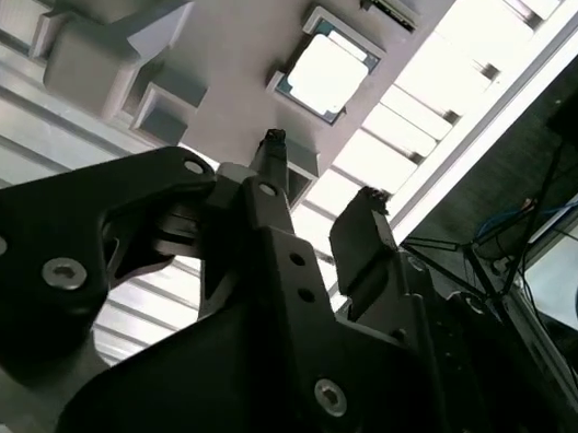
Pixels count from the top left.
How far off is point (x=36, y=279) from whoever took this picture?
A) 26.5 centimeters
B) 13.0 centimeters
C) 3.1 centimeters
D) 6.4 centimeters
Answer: D)
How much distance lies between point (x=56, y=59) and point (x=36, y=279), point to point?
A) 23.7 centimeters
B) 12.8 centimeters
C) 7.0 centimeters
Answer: B)
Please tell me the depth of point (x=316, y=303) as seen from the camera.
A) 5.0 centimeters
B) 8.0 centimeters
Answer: B)
